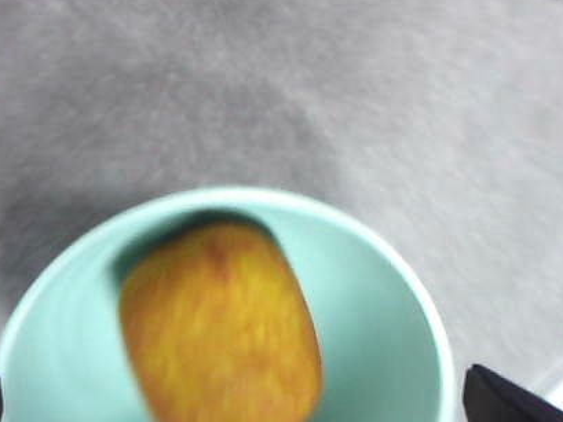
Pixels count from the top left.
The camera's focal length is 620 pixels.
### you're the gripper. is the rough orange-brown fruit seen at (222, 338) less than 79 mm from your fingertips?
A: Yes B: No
A

